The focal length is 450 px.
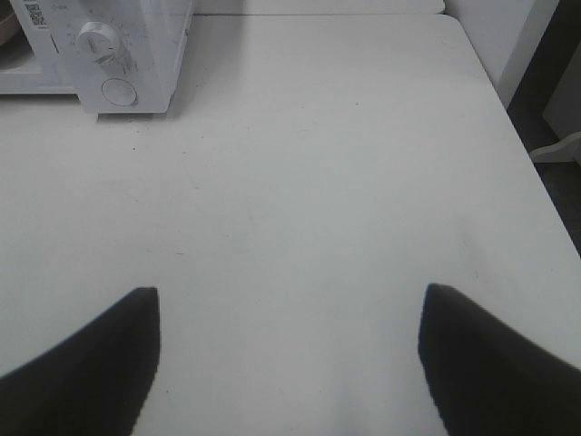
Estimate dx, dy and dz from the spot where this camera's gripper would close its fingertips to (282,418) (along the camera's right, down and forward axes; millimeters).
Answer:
(-6, 117, 190)

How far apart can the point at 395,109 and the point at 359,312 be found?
0.887 ft

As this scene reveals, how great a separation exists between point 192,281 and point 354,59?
1.237 ft

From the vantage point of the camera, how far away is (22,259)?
1.311 feet

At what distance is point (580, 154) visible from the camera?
1.324m

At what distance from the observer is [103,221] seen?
426mm

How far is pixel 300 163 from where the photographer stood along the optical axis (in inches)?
18.64

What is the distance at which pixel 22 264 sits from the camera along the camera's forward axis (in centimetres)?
39.5

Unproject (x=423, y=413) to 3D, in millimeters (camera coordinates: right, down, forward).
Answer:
(90, 146, 311)

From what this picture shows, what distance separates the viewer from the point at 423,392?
12.60 inches

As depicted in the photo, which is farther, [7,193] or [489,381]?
[7,193]

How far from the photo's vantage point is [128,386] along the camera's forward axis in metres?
0.098

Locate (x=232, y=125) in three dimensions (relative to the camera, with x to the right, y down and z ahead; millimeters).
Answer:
(-66, -84, 516)

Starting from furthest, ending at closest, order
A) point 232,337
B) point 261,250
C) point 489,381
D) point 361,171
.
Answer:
point 361,171, point 261,250, point 232,337, point 489,381

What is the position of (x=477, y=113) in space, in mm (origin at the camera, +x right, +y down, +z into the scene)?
(217, -99, 530)

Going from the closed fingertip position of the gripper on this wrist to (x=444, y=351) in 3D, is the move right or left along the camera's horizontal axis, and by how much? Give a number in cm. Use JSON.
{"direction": "right", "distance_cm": 3.5}

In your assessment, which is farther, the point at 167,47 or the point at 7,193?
the point at 167,47

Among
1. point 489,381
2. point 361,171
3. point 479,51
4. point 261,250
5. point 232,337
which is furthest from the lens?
point 479,51

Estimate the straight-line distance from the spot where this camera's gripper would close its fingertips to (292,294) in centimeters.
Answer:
25.6

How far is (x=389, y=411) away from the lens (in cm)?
31.2

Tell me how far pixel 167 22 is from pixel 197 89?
0.273 ft

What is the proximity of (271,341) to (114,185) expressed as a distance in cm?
23.0

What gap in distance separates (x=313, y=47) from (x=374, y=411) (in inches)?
18.51

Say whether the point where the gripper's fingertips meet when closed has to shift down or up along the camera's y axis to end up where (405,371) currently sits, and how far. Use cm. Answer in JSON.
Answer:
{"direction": "down", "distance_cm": 9.3}

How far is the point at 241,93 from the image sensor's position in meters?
0.555

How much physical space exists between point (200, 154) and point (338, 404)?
0.284 metres

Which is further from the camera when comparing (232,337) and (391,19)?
(391,19)
